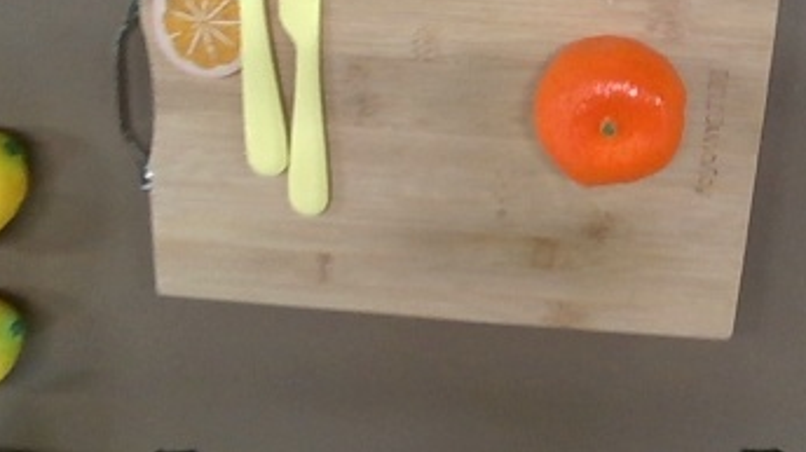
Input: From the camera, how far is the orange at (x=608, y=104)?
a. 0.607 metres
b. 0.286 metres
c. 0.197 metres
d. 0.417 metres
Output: d
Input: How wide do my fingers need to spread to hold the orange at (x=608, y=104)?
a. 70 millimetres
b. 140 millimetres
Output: a
